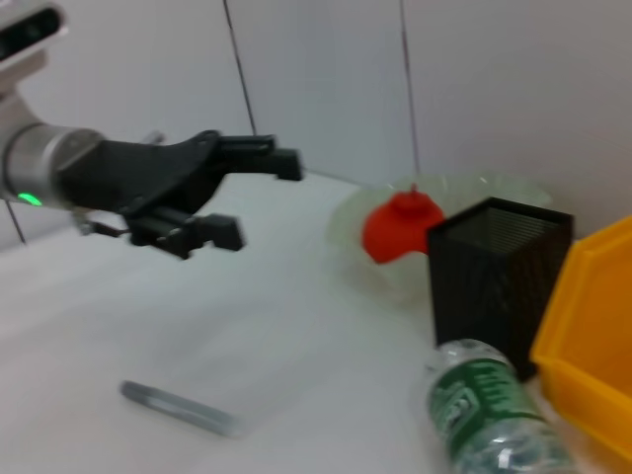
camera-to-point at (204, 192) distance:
417 millimeters
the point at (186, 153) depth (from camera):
417 millimeters
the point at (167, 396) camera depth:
461 millimeters
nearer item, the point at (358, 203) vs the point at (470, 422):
the point at (470, 422)
